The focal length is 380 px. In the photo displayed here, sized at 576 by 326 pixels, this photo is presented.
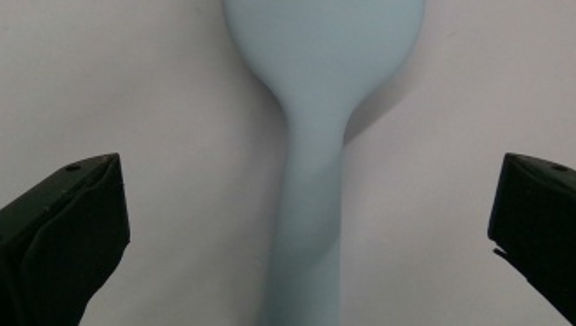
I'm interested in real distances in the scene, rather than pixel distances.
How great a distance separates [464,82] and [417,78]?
22mm

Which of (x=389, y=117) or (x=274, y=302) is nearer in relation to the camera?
(x=274, y=302)

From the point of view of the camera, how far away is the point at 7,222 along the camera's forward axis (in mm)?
61

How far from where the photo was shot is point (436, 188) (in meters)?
0.17

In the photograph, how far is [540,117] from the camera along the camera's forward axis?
0.17m

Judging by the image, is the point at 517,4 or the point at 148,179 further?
the point at 517,4

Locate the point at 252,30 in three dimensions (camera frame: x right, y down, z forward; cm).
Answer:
(-1.2, -4.4, 12.5)

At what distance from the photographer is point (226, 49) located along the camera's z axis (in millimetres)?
156

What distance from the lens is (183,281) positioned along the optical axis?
0.502ft

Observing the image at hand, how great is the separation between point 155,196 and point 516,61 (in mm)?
170

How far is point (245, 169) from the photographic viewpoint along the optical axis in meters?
0.16

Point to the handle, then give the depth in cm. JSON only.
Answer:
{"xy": [307, 245], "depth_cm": 12.9}

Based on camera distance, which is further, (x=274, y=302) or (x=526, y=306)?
(x=526, y=306)

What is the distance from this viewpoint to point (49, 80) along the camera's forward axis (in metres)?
0.15

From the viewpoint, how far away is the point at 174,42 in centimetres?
15.3

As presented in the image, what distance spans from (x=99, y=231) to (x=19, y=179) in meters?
0.10

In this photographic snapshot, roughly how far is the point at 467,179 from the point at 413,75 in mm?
52

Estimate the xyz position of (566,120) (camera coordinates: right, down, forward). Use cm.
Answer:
(12.9, -2.0, 17.5)
